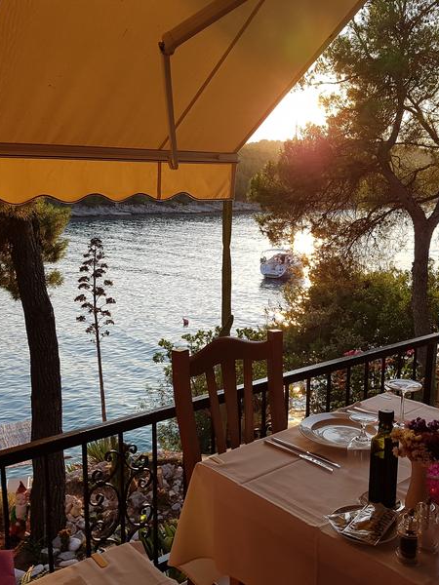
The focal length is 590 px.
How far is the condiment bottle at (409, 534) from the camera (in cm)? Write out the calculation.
Opposite edges: (408, 510), (407, 564)
Actual size ≈ 9.7 cm
Apparent size = √((408 − 407)² + (564 − 510)²) = 54 px
Distance = focal length × actual size / apparent size = 590 × 9.7 / 54 = 106.0 cm
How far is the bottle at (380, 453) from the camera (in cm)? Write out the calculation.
Opposite edges: (386, 410), (382, 505)
Actual size ≈ 19.8 cm
Apparent size = √((386 − 382)² + (505 − 410)²) = 95 px
Distance = focal length × actual size / apparent size = 590 × 19.8 / 95 = 123.0 cm
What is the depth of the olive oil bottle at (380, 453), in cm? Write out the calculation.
Opposite edges: (385, 410), (382, 504)
Actual size ≈ 19.6 cm
Apparent size = √((385 − 382)² + (504 − 410)²) = 94 px
Distance = focal length × actual size / apparent size = 590 × 19.6 / 94 = 123.0 cm
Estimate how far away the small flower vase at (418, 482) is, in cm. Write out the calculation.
Opposite edges: (421, 461), (414, 509)
Actual size ≈ 10.1 cm
Apparent size = √((421 − 414)² + (509 − 461)²) = 49 px
Distance = focal length × actual size / apparent size = 590 × 10.1 / 49 = 121.6 cm
